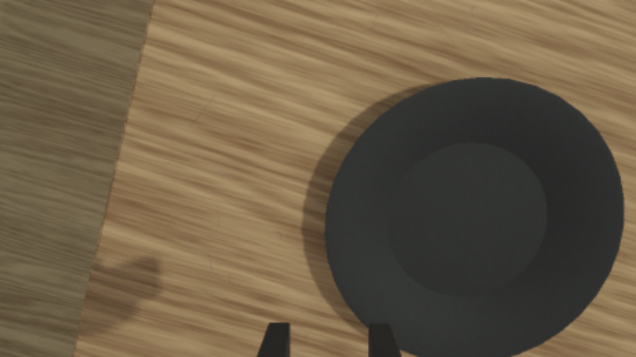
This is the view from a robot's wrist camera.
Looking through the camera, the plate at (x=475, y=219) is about 27 cm away.
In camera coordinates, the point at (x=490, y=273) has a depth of 27 cm.
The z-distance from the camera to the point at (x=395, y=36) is 25 cm.
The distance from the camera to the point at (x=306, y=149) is 26 cm.
